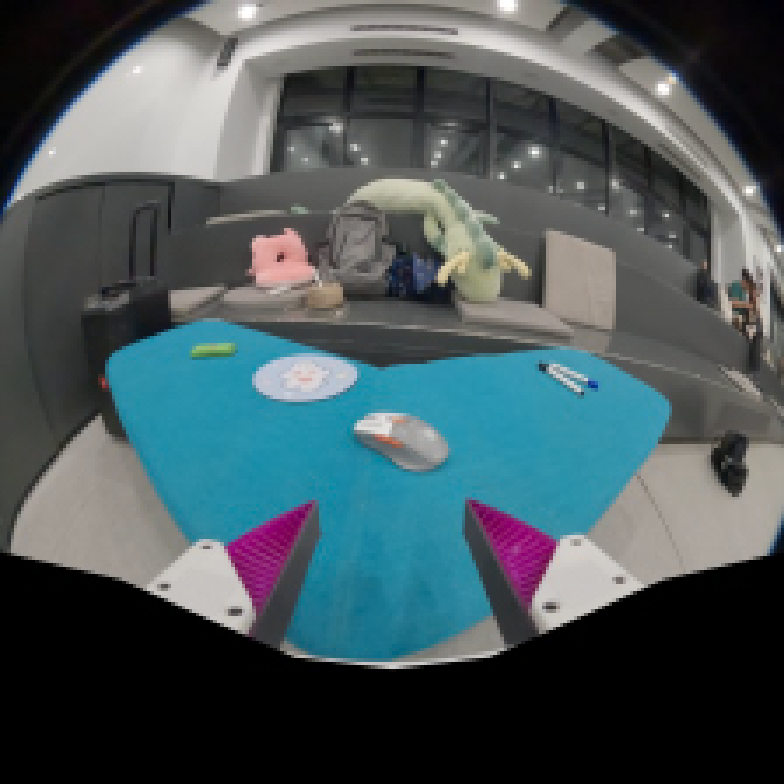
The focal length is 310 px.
Estimate the mouse's real width, not how big it looks in the image. A rough figure will do. Reply in plain English.
The estimated width of the mouse is 0.06 metres.
How long is the mouse physically? A rough figure will do. Reply in plain English.
The longest side of the mouse is approximately 0.11 metres.
